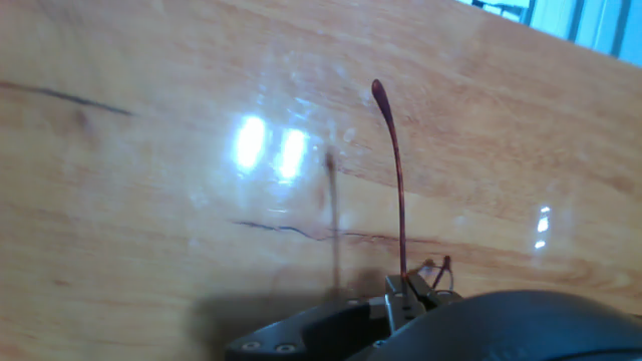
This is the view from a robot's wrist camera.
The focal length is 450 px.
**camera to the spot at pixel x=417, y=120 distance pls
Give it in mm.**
The spot at pixel x=417, y=120 sits about 369 mm away.

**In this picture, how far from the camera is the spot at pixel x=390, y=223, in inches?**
Its depth is about 14.2 in.

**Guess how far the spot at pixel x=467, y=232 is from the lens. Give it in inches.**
The depth is 14.6 in.

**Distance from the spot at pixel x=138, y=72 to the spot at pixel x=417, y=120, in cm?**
Looks like 21.7 cm.

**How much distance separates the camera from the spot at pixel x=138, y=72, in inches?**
The depth is 13.2 in.

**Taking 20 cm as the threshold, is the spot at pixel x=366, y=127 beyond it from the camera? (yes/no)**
Yes.

